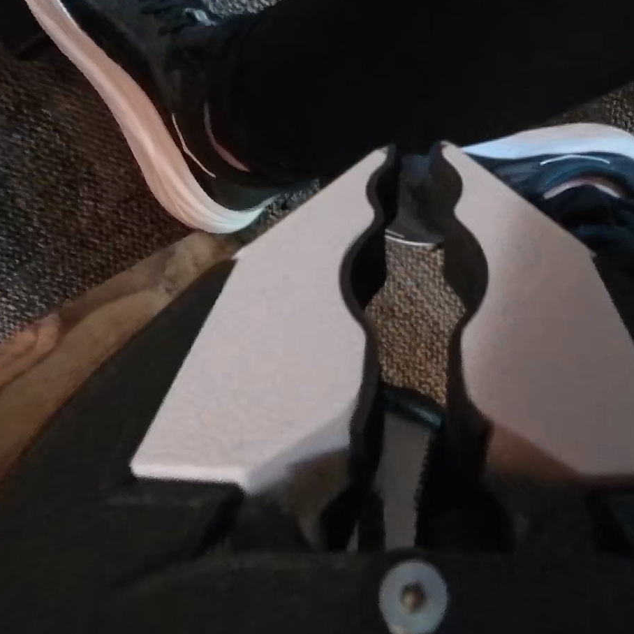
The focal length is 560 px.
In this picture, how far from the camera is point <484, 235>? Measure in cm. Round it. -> About 10cm.
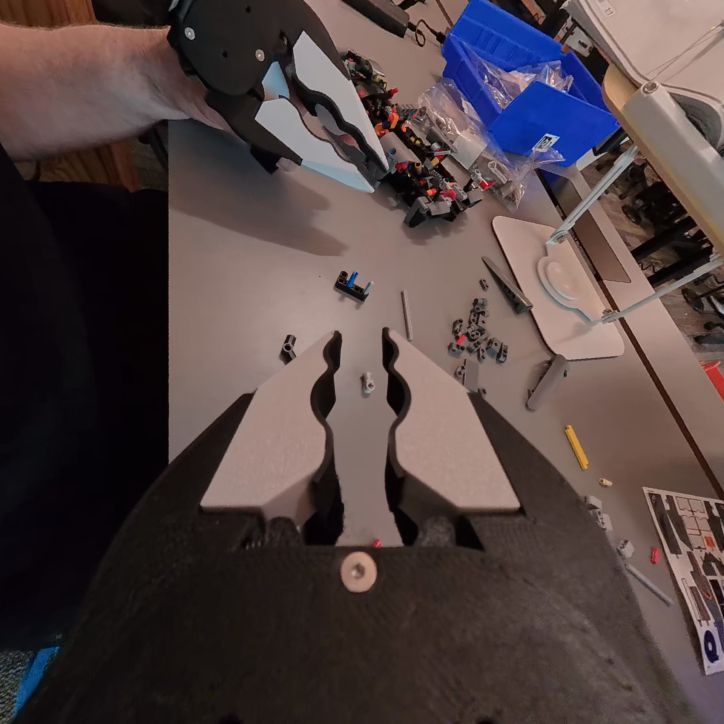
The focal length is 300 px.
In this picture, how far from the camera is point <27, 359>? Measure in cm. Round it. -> About 19cm.
